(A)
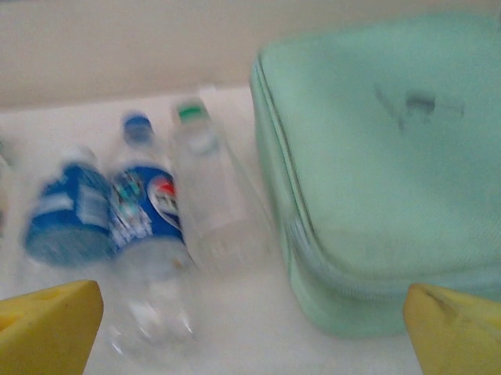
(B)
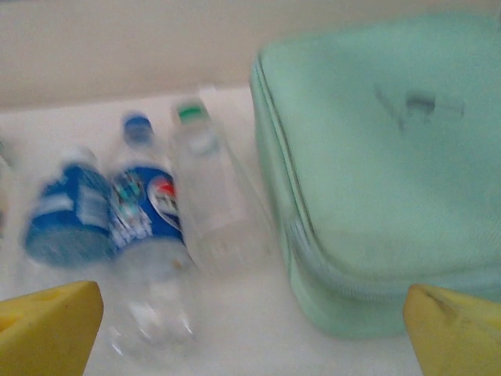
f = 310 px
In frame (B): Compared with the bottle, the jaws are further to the right in the image.
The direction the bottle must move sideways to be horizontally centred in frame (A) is right.
